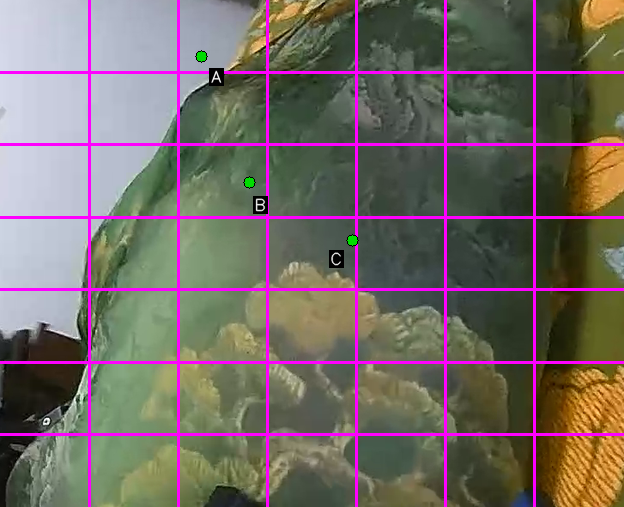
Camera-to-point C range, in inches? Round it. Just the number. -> 5
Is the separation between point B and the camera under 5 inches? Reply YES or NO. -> NO.
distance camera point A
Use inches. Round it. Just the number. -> 83
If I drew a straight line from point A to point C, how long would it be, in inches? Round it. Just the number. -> 87
